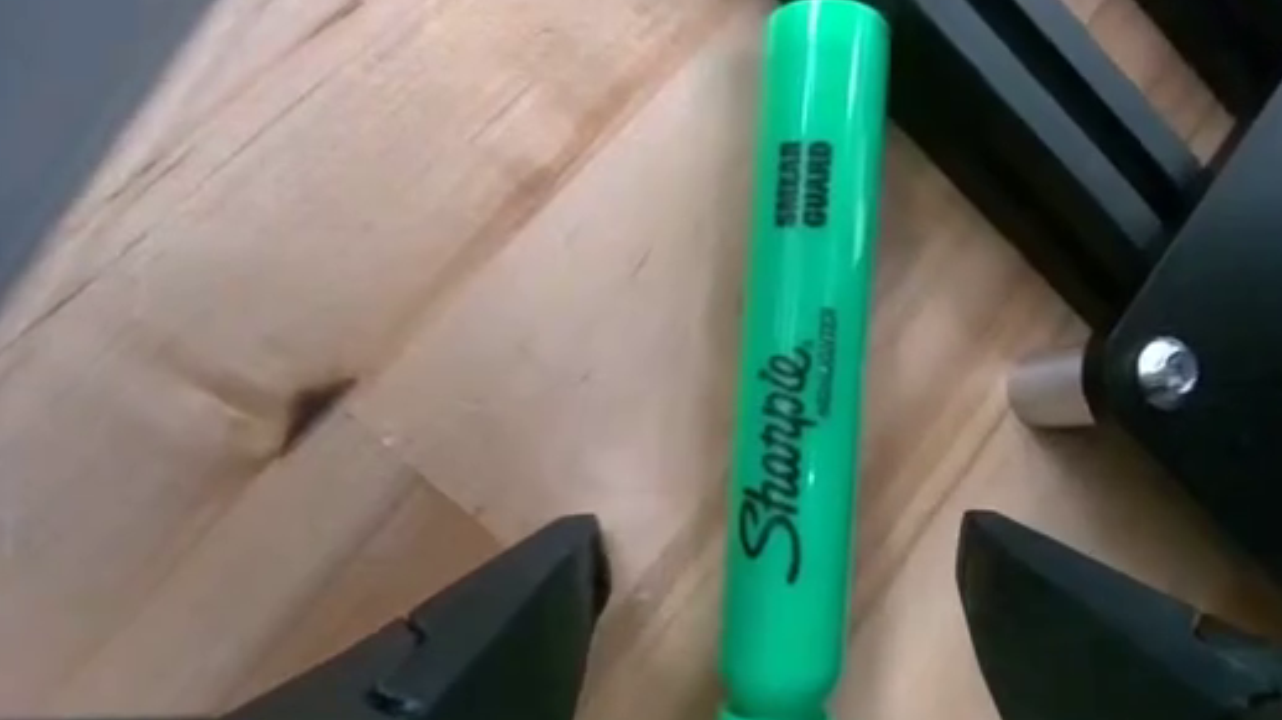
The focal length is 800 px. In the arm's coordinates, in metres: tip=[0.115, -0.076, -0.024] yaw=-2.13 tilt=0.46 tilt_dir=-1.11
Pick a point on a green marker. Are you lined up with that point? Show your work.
Green marker: at (822, 117)
Where the gripper would land: (785, 542)
Gap right in the picture ≈ -0.002 m
Gap up in the picture ≈ 0.051 m
Picture right, in the arm's axes = (cos(yaw), sin(yaw)) = (cos(-2.13), sin(-2.13)) = (-0.531, -0.848)
Picture up, in the arm's axes = (-sin(yaw), cos(yaw)) = (0.848, -0.531)
Move = gap right × picture right + gap up × picture up = -0.002 × (-0.531, -0.848) + 0.051 × (0.848, -0.531) = (0.044, -0.025) m
New position = tip + move = (0.115, -0.076) + (0.044, -0.025) = (0.159, -0.101) m
Length of the move = √(0.044² + (-0.025)²) = 0.051 m
Lined up (within 0.02 m)? 0.051 ≥ 0.02, so no
